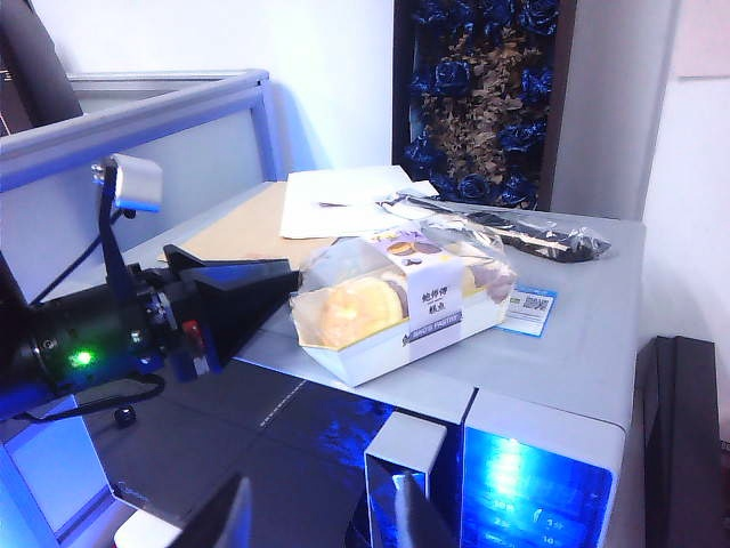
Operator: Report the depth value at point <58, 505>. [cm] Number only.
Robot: 63.9
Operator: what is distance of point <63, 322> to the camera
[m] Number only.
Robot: 0.275
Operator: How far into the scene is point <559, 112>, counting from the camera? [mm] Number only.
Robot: 638
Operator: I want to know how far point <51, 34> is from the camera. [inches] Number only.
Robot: 43.1
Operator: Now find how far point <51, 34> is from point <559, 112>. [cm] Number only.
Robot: 105.8
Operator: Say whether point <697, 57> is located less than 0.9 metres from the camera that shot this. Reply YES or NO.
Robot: YES
